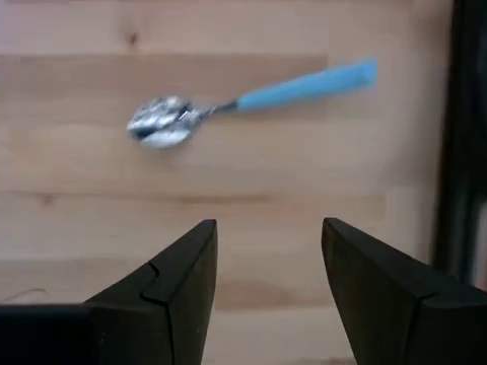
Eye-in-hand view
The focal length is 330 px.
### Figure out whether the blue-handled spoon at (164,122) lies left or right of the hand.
I'm going with left.

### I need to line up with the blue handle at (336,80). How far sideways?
5.2 centimeters to the right.

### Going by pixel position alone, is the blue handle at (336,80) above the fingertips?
Yes.

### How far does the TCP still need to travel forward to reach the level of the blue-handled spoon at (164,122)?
13.0 centimeters from the fingertips.

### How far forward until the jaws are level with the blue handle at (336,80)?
It's 14.2 centimeters.

